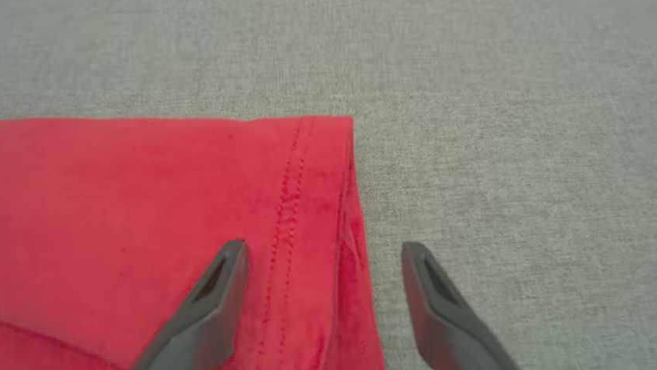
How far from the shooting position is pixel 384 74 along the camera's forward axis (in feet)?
0.58

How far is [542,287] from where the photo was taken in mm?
125

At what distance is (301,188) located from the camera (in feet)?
0.37

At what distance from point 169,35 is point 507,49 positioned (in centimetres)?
16.4

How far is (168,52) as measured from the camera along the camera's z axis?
0.613ft

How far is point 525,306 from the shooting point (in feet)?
0.40

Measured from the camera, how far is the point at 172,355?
0.07 meters

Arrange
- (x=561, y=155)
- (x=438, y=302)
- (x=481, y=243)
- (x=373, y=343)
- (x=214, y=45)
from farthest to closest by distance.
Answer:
(x=214, y=45) > (x=561, y=155) > (x=481, y=243) > (x=373, y=343) > (x=438, y=302)

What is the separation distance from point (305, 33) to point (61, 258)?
0.15 m

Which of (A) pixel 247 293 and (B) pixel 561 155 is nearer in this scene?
(A) pixel 247 293

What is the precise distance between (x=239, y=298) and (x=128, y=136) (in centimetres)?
8.0

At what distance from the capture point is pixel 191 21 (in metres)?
0.20

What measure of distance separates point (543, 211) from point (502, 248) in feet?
0.08

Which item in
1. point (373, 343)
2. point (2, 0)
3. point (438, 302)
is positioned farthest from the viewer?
point (2, 0)

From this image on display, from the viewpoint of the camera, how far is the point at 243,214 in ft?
0.36

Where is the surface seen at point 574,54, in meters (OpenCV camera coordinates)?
(0.116, -0.061, 0.192)

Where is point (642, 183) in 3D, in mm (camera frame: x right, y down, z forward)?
(118, 0, 148)

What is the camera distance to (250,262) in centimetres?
9.9

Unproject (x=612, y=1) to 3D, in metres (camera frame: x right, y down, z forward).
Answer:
(0.157, -0.101, 0.224)

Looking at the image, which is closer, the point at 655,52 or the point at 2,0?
the point at 655,52

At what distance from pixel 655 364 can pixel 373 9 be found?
0.19 m

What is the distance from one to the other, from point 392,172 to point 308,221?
53 mm

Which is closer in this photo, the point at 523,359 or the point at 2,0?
the point at 523,359
